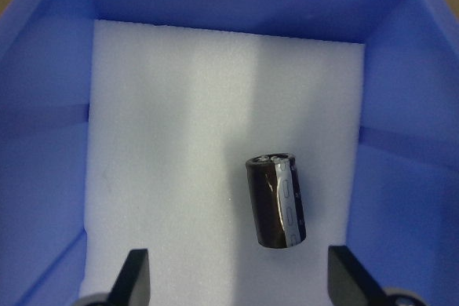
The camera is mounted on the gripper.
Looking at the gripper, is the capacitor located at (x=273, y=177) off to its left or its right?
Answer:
right
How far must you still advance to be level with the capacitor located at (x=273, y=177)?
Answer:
7.1 cm
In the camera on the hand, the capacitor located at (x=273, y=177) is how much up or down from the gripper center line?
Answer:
up: 2.0 cm
